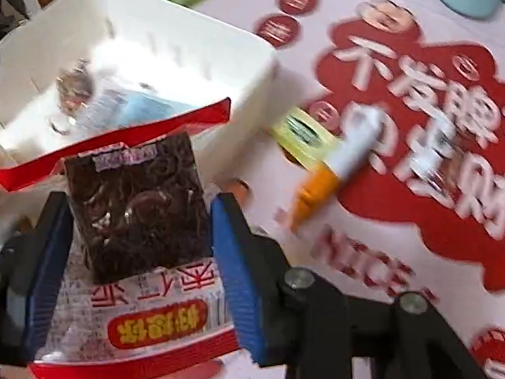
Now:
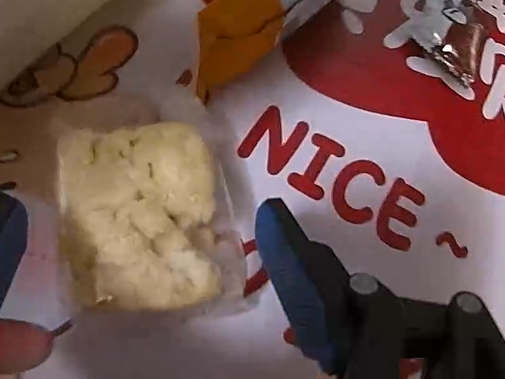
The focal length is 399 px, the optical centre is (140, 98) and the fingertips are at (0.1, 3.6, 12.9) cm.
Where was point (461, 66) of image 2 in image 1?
[444, 185]
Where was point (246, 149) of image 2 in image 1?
[315, 253]
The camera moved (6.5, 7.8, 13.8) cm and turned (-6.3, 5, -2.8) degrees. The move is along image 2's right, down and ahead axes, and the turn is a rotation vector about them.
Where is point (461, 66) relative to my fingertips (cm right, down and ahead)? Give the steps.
Match in image 1: (444, 185)
Lens distortion: too large to triangulate
Estimated depth ≈ 17.1 cm
Right of the camera ≈ 18.2 cm
Down from the camera ≈ -1.8 cm
Offset = (right, down, depth) - fingertips = (18.2, -1.8, 17.1) - (0.1, 3.6, 12.9) = (18.1, -5.4, 4.2) cm
If I closed now, would that point be between the fingertips? no
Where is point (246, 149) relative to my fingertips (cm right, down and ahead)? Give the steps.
Match in image 1: (315, 253)
Lens distortion: too large to triangulate
Estimated depth ≈ 17.1 cm
Right of the camera ≈ 4.7 cm
Down from the camera ≈ 2.3 cm
Offset = (right, down, depth) - fingertips = (4.7, 2.3, 17.1) - (0.1, 3.6, 12.9) = (4.6, -1.3, 4.2) cm
If I closed now, would that point be between the fingertips? no
